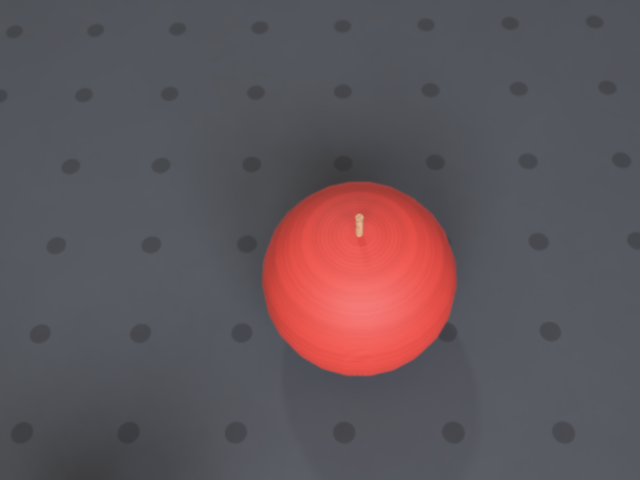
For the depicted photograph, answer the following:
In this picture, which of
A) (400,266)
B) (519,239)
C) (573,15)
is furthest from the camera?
(573,15)

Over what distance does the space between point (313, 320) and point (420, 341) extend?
3.7cm

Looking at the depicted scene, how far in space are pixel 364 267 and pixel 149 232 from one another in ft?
0.39

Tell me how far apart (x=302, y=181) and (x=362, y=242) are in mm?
95

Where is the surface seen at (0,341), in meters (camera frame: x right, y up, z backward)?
(-0.124, -0.039, -0.339)

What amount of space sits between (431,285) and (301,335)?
0.151 ft

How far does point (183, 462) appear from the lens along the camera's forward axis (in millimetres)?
313

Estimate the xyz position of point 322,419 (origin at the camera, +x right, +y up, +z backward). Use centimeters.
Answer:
(0.1, -6.6, -31.9)

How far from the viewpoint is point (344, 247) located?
28.3cm

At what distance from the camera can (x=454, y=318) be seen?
1.108 feet

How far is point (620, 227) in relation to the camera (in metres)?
0.35

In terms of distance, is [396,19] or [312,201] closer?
[312,201]

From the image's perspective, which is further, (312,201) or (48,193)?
(48,193)

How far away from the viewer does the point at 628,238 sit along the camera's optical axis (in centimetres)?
35.2

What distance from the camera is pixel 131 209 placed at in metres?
0.37

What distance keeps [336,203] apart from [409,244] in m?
0.03

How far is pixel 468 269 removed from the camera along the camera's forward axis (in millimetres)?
348

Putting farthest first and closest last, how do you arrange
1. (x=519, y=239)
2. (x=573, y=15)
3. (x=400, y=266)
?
(x=573, y=15), (x=519, y=239), (x=400, y=266)

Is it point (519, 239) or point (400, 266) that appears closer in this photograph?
point (400, 266)

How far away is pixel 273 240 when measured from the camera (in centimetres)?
30.3

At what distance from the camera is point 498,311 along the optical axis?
1.110 ft

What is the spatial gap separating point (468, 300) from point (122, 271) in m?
0.14

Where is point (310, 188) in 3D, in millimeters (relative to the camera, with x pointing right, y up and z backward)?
(-4, 22, -370)
